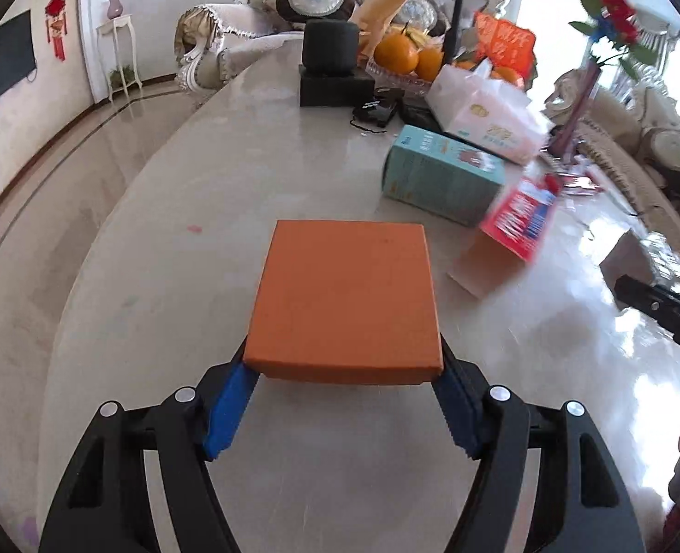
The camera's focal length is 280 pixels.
measured depth of the flat orange box at x=345, y=298:
4 inches
closest between point x=199, y=86 and the black speaker at x=331, y=62:
the black speaker at x=331, y=62
the marble table at x=158, y=256 vs point x=217, y=160 farther:
point x=217, y=160
point x=278, y=366 z-depth:
4 inches
point-to-point distance the teal box at x=442, y=173–the black speaker at x=331, y=62:
9 inches
